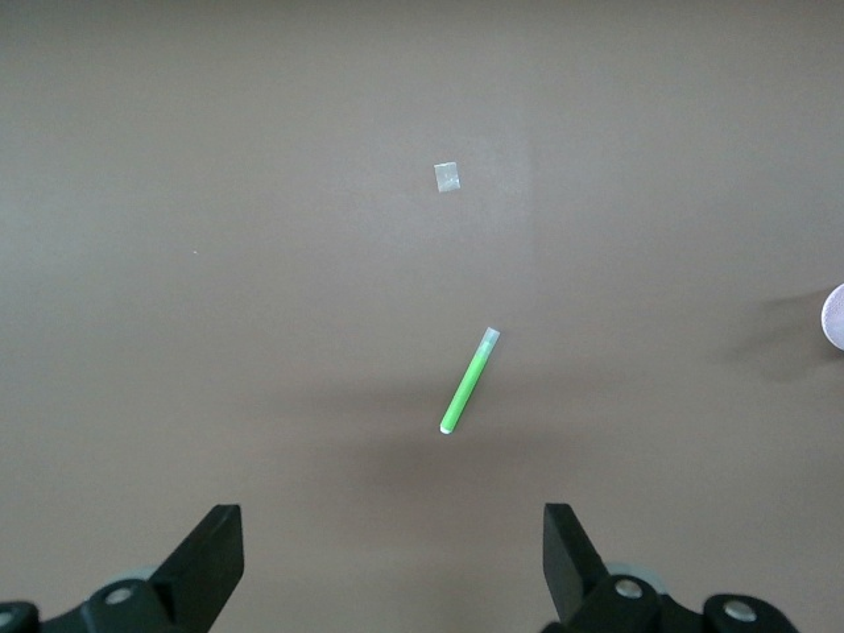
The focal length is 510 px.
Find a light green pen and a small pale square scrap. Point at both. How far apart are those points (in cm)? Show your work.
Light green pen: at (470, 381), depth ≈ 57.3 cm
Small pale square scrap: at (449, 176), depth ≈ 55.9 cm
Offset in the image plane ≈ 22.8 cm
Depth offset = 57.3 - 55.9 = 1.4 cm
Total distance = sqrt(offset in the image plane^2 + depth offset^2) = sqrt(22.8^2 + 1.4^2) = 22.8 cm
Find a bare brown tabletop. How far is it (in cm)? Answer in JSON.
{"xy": [198, 198], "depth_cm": 57.8}
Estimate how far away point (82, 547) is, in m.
0.638
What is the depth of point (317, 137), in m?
0.563
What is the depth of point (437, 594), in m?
0.615
